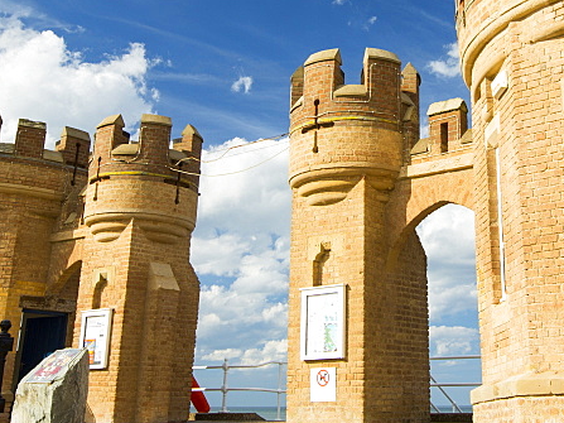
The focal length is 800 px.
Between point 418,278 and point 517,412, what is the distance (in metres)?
7.44

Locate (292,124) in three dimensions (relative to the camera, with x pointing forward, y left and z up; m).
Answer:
(16.90, -0.23, 1.84)

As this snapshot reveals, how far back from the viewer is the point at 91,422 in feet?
62.8

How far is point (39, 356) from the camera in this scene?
74.3 feet

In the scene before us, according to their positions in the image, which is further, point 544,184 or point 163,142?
point 163,142

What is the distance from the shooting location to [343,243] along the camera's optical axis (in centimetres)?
1564

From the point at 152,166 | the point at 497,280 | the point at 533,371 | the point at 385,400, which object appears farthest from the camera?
the point at 152,166

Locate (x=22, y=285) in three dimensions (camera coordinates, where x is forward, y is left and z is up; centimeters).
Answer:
(2166, 643, -180)

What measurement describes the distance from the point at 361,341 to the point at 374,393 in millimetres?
945

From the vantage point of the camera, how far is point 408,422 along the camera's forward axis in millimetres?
15353

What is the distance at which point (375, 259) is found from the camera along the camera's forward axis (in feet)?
50.6

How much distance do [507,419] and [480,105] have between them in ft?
14.7

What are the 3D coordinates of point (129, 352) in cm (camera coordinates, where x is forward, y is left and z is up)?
(1924, 336, -315)

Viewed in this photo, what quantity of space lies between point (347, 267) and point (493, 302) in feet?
16.5

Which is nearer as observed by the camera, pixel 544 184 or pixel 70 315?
pixel 544 184

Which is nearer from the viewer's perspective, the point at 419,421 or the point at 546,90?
the point at 546,90

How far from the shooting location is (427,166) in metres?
15.1

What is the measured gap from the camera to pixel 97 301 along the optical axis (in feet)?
65.7

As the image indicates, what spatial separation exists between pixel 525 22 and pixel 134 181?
40.3ft

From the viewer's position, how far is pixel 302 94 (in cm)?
1718

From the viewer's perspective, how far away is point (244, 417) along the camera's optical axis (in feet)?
74.4

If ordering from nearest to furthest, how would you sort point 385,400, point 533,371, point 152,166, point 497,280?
point 533,371, point 497,280, point 385,400, point 152,166

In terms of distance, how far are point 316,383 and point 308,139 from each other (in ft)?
15.4
